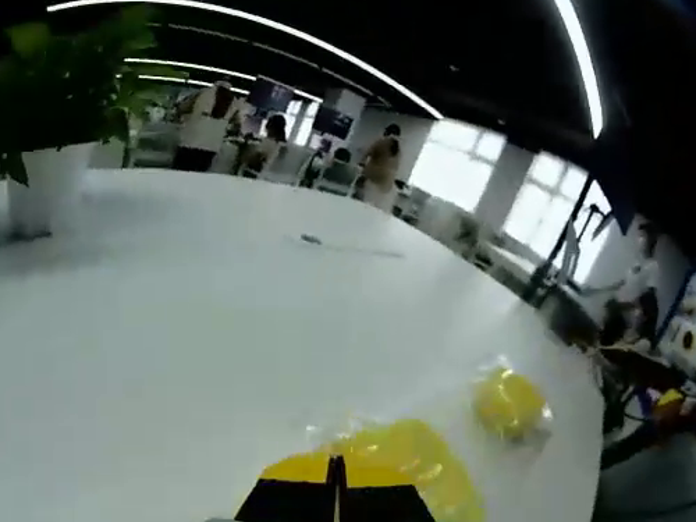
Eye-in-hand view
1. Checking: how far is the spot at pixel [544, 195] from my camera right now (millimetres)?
About 3805 millimetres
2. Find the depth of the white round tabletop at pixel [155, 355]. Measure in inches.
About 7.0 inches
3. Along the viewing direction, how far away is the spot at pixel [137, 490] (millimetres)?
About 86 millimetres
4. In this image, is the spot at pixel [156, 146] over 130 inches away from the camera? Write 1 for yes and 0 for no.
0
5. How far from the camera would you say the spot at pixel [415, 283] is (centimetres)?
About 54.0 centimetres
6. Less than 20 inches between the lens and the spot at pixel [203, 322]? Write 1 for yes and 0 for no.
1
